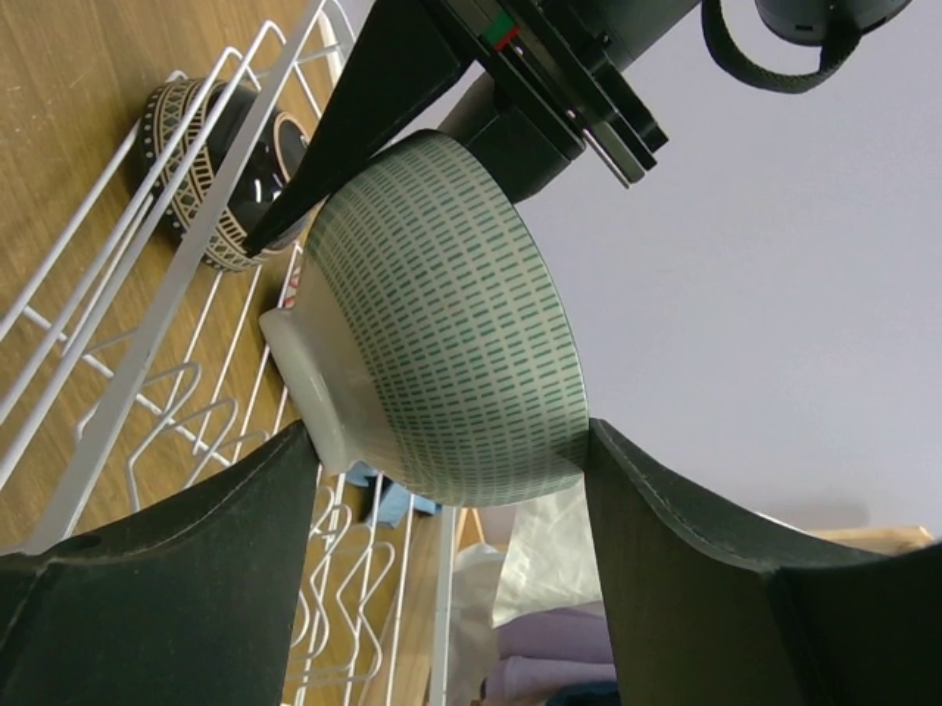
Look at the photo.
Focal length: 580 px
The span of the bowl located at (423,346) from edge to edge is 3 inches.
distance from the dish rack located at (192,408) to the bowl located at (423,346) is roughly 10 inches
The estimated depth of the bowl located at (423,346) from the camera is 5 inches.
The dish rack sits 13 inches from the camera.
